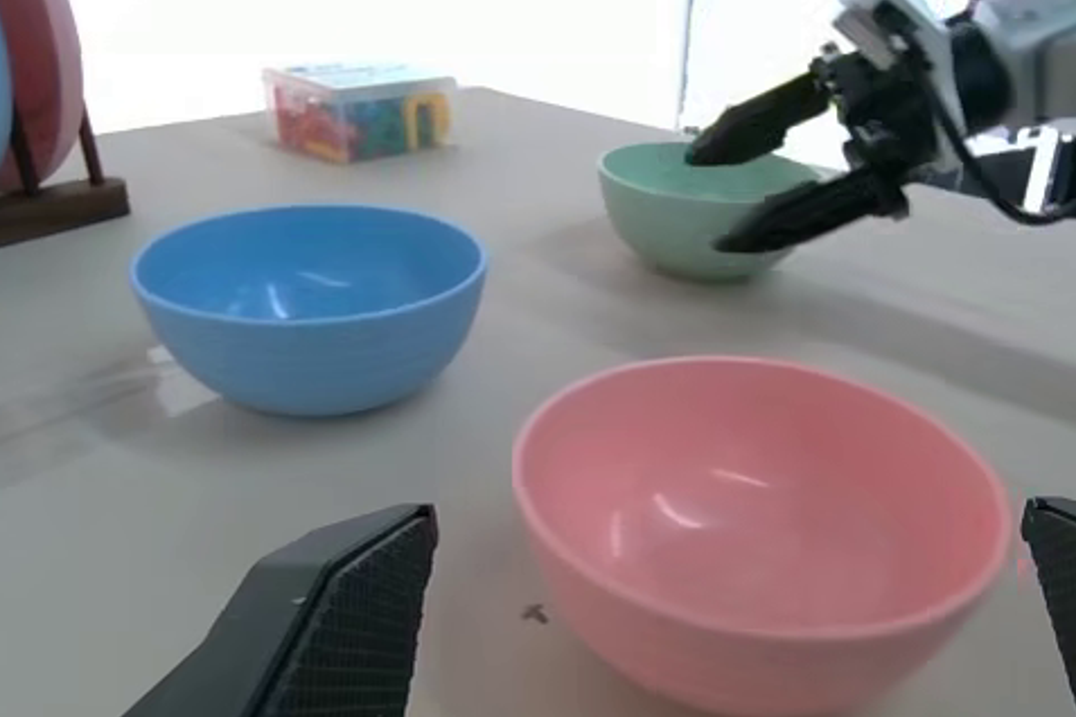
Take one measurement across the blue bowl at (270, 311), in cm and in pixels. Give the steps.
True span ≈ 12.0 cm
Opposite edges: (145, 311), (474, 311)
Span in pixels = 474 - 145 = 329 px
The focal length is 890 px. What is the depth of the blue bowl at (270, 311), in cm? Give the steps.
Distance from the camera = focal length · true span / span in pixels = 890 · 12.0 / 329 = 32.5 cm
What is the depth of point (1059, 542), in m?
0.096
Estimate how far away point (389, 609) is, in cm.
8.7
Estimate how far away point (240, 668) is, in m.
0.066
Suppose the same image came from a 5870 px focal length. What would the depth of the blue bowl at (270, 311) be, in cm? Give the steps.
Distance from the camera = focal length · true span / span in pixels = 5870 · 12.0 / 329 = 214.1 cm
